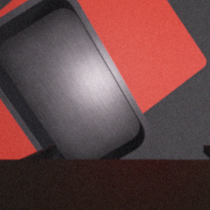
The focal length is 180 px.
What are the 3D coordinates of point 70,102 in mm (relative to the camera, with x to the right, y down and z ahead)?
(-48, -4, 259)

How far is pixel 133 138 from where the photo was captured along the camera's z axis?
0.266m

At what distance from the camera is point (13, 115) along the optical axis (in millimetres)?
225

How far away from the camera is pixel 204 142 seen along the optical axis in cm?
27.2

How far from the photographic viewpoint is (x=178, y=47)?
0.250 metres

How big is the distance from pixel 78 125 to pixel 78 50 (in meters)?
0.104

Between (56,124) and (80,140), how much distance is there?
0.138ft

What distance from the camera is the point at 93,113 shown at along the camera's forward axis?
262 mm

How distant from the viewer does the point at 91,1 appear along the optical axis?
241mm

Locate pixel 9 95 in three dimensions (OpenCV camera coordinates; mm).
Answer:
(-116, -12, 228)

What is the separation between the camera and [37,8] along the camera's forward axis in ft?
0.703

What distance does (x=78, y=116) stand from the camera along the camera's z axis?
10.34 inches

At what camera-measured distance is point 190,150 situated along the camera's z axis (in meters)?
0.274

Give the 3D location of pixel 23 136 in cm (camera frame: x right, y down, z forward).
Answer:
(-11.7, 4.6, 27.1)

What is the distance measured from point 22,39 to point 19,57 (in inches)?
0.93
